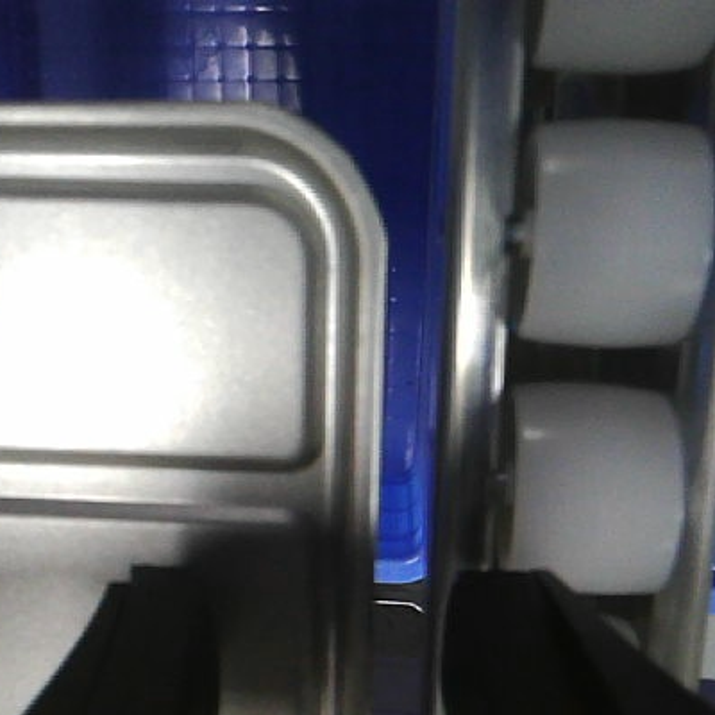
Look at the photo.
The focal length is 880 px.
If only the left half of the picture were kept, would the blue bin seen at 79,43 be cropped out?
no
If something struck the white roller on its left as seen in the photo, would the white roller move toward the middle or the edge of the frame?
the edge
